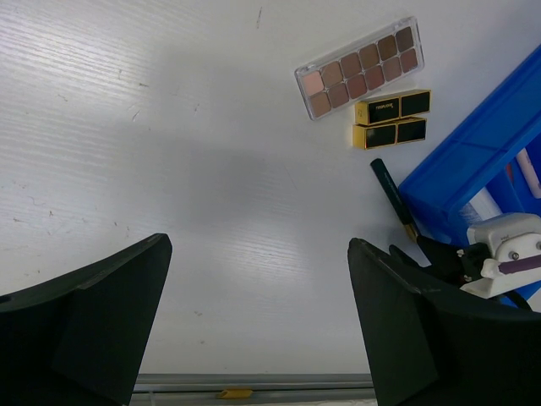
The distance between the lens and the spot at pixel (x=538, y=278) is 224 millimeters.
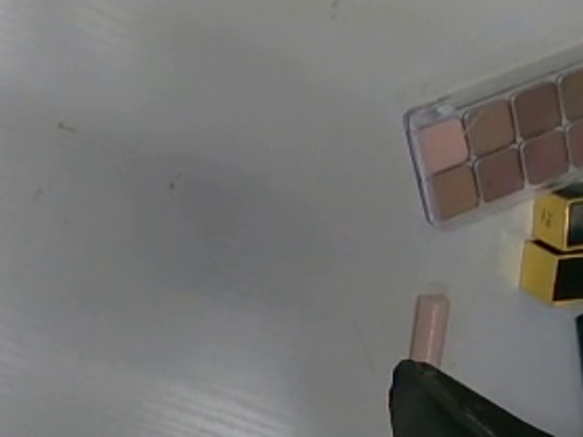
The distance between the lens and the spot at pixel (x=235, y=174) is 322 millimeters.
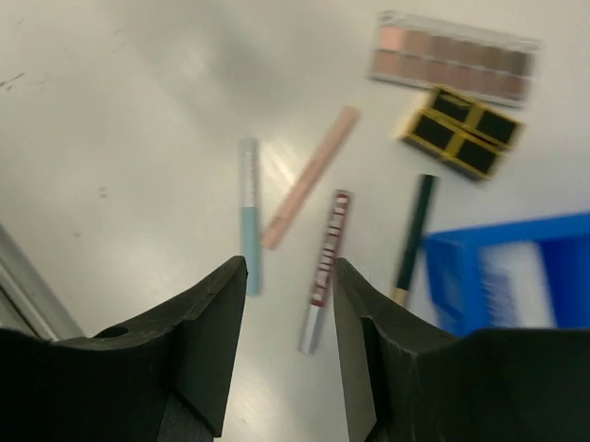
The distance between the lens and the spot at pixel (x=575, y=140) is 296 millimeters.
